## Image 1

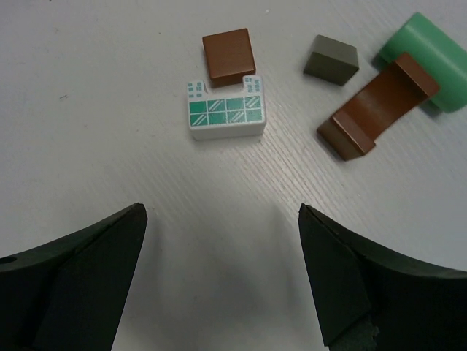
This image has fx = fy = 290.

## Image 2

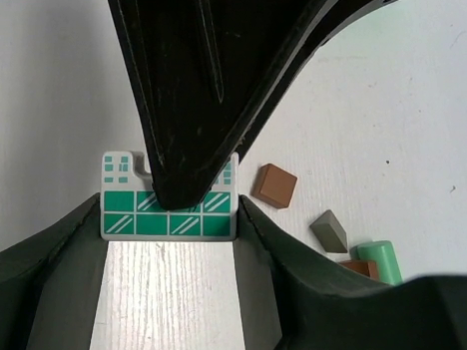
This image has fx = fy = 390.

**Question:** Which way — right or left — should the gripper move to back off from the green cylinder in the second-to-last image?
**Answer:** left

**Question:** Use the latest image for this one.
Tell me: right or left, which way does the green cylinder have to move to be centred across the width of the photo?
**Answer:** left

